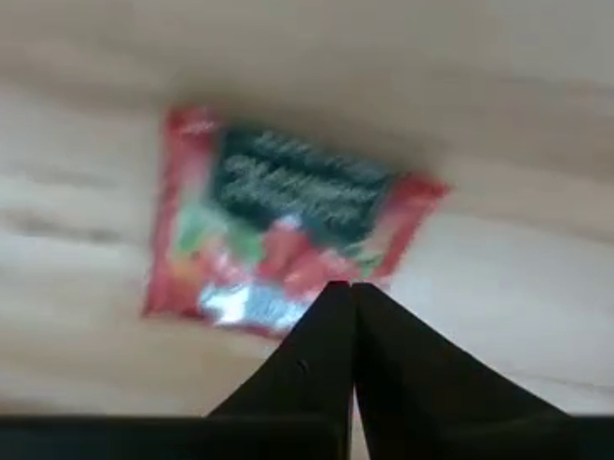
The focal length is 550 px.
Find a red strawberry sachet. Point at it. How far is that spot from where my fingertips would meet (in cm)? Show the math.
Where the fingertips would meet: at (351, 301), depth ≈ 10.9 cm
Red strawberry sachet: at (290, 217), depth ≈ 13.6 cm
Ahead = object depth - fingertip depth = 13.6 - 10.9 = 2.7 cm
Right of the fingertips ≈ -1.3 cm
Down from the fingertips ≈ -1.6 cm
Total distance = √(ahead² + right² + down²) = √(2.7² + (-1.3)² + (-1.6)²) = 3.4 cm
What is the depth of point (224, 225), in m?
0.142
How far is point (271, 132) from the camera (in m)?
0.125
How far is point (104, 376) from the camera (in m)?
0.203
